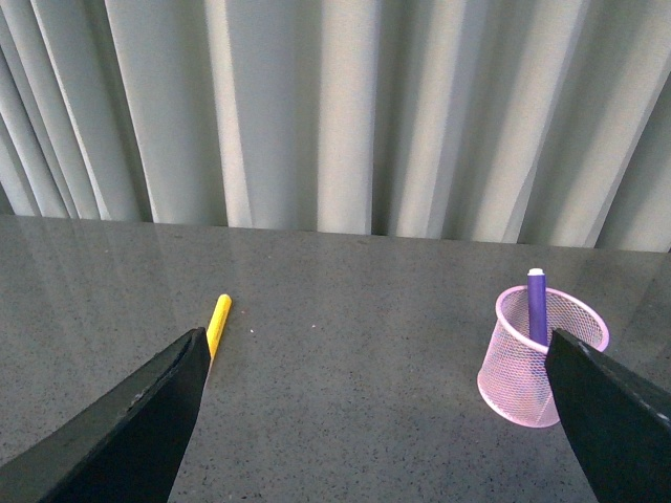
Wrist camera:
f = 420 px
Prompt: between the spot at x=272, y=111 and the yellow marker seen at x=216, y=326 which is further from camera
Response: spot at x=272, y=111

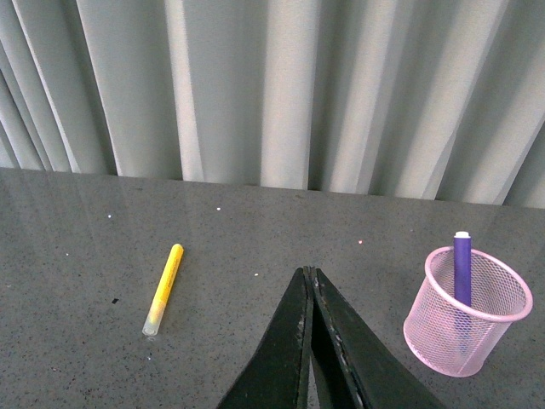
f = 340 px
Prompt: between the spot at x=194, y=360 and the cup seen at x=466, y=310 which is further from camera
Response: spot at x=194, y=360

